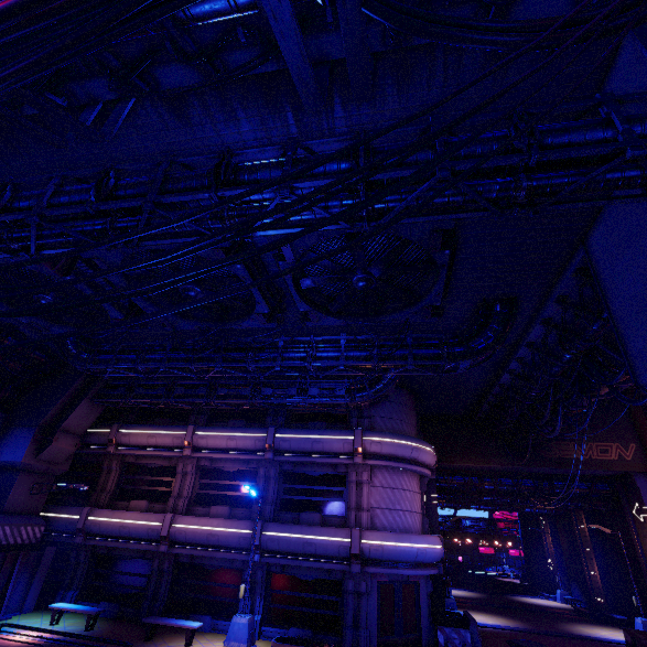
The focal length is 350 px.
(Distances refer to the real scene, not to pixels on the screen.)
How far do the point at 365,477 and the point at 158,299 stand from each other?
1309 cm

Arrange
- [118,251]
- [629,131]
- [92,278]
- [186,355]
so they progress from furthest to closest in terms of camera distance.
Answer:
[186,355]
[118,251]
[629,131]
[92,278]

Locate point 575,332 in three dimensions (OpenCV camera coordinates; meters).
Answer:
(9.46, 0.35, 13.19)

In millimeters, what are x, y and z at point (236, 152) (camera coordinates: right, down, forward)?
(-1606, -3148, 6618)

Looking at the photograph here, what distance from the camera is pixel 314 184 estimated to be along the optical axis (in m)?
5.80

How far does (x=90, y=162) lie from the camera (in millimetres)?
9496

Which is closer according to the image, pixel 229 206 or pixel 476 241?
pixel 229 206

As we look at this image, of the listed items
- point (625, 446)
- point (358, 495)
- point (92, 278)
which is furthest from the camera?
point (625, 446)

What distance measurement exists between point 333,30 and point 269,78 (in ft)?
5.48

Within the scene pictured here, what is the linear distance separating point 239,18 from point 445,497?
3105 centimetres

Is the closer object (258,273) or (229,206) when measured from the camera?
(229,206)

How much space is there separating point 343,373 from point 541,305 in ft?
26.4

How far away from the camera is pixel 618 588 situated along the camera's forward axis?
84.9 feet

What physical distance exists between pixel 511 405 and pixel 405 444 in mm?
6300

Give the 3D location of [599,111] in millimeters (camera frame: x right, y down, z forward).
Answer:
(5794, -4433, 7525)

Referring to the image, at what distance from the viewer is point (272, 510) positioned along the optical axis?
18.1 m

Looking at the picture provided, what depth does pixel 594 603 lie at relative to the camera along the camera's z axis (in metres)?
27.8

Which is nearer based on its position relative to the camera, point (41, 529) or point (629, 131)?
point (629, 131)

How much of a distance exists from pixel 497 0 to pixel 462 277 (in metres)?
8.19

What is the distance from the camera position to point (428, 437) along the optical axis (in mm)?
26221

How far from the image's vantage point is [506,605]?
28.8m

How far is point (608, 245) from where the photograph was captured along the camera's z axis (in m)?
9.33

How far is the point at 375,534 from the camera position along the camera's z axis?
16254 millimetres
